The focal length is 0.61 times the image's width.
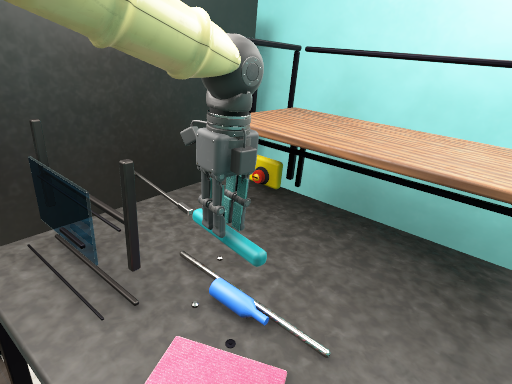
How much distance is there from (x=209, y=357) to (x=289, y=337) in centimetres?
22.5

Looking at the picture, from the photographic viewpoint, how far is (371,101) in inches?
82.19

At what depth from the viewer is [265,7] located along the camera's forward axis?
93.57 inches

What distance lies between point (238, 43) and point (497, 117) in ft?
6.154

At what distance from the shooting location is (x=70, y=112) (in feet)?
4.648

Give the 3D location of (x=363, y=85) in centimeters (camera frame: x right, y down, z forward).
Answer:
(70.7, -70.1, 209.2)

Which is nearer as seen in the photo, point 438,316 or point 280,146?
point 438,316

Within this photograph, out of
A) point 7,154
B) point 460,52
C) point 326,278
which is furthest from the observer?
point 460,52

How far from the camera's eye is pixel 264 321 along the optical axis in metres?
0.869

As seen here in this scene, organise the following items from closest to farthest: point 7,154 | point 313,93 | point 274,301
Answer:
1. point 274,301
2. point 7,154
3. point 313,93

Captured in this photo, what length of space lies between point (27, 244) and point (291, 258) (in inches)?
38.15

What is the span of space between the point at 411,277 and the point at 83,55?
1622 millimetres

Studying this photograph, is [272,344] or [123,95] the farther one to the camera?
[123,95]

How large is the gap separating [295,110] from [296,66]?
24.7 centimetres

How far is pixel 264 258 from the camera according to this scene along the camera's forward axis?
0.470 meters

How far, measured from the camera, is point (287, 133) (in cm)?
124.3

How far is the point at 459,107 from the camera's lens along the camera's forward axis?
5.913 ft

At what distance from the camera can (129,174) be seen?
2.451 ft

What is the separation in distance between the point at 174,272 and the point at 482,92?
182.4cm

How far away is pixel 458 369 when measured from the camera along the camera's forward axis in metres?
0.825

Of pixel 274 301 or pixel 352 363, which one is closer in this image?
pixel 352 363

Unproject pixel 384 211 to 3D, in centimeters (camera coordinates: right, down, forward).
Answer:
(90.1, 13.7, 222.9)

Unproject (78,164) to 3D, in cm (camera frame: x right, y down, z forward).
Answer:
(-84.6, -13.1, 151.5)
